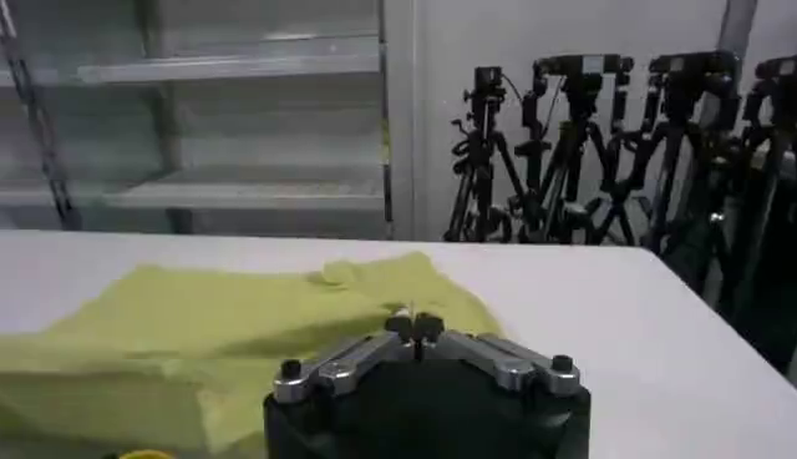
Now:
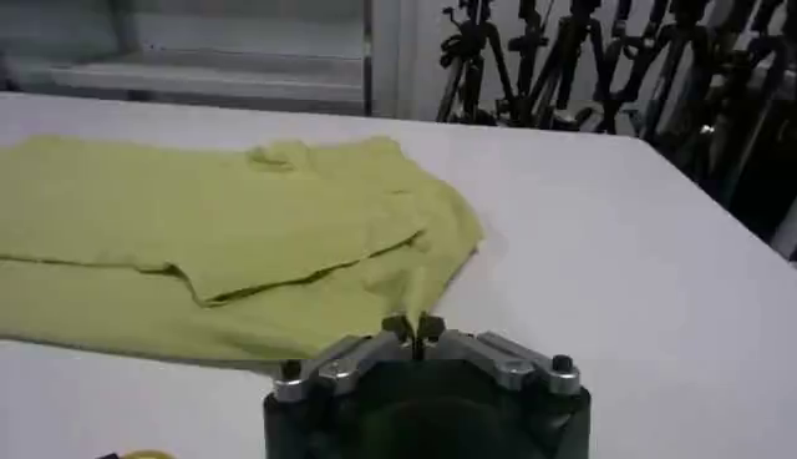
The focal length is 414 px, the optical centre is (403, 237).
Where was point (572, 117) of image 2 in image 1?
[582, 208]
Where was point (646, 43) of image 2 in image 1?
[644, 136]
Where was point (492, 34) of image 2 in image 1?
[499, 140]
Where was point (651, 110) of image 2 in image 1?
[658, 198]
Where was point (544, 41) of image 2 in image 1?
[548, 145]
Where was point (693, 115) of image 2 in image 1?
[698, 202]
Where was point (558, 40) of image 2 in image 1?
[560, 142]
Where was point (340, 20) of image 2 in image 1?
[359, 133]
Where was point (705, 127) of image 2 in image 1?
[713, 215]
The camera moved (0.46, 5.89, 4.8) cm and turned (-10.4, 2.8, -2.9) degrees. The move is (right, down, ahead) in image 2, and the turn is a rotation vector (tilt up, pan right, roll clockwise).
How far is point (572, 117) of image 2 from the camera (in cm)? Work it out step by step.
Match in image 1: (582, 208)
Lens distortion: small
Without the rotation = (582, 208) rotated by (10.4, -2.8, 2.9) degrees = (566, 141)
Parallax in y = 141 − 117 = 24 px
Pixels from centre = 141 − 237 = -96 px
Depth = (focal length × move down − pixels from centre × move ahead) ÷ parallax = (414 × 5.89 − (-96) × 4.8) ÷ 24 = (2438.46 − (-460.8)) ÷ 24 = 2899.26 ÷ 24 = 120.8 cm
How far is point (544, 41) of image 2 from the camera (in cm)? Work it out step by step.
Match in image 1: (548, 145)
Lens distortion: small
Without the rotation = (548, 145) rotated by (10.4, -2.8, 2.9) degrees = (540, 72)
Parallax in y = 72 − 41 = 31 px
Pixels from centre = 72 − 237 = -165 px
Depth = (focal length × move down − pixels from centre × move ahead) ÷ parallax = (414 × 5.89 − (-165) × 4.8) ÷ 31 = (2438.46 − (-792)) ÷ 31 = 3230.46 ÷ 31 = 104.2 cm
